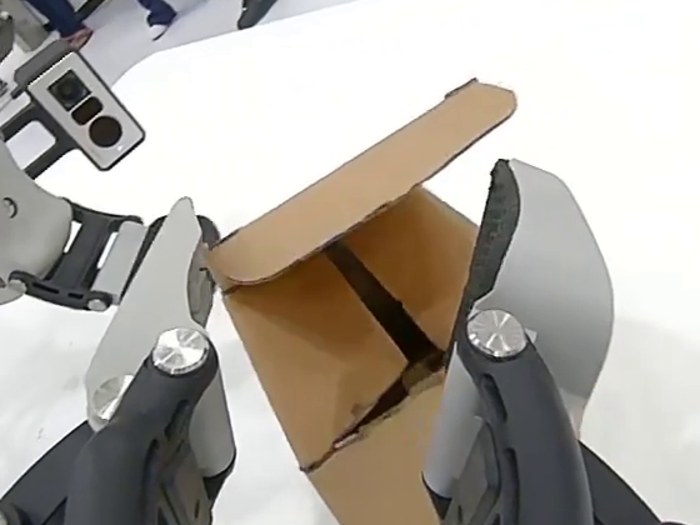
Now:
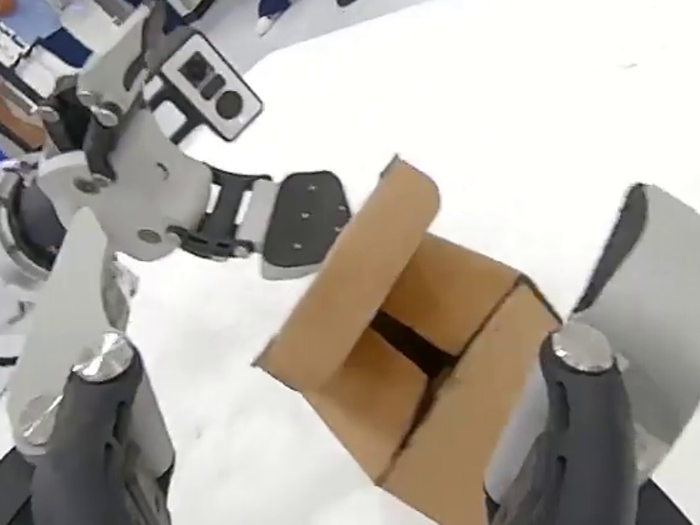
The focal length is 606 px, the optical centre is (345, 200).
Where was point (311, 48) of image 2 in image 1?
[192, 53]
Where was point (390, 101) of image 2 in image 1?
[269, 111]
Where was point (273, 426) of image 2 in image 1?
hidden
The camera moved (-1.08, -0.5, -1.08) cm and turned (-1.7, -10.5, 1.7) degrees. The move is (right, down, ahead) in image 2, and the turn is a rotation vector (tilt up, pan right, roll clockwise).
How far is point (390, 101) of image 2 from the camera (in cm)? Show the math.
Same point in image 1: (269, 111)
Lens distortion: small
Without the rotation = (269, 111) rotated by (1.7, 10.5, -1.7) degrees = (378, 94)
Parallax in x = 378 - 390 = -12 px
Pixels from centre = 378 - 345 = 33 px
Depth = (focal length * move right - pixels from centre * move ahead) / parallax = (606 * (-1.08) - 33 * (-1.08)) / (-12) = (-654.48 - (-35.64)) / (-12) = -618.84 / (-12) = 51.6 cm
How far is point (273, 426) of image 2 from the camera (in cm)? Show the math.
Same point in image 1: hidden, so can't triangulate
Estimated depth ≈ 36.0 cm
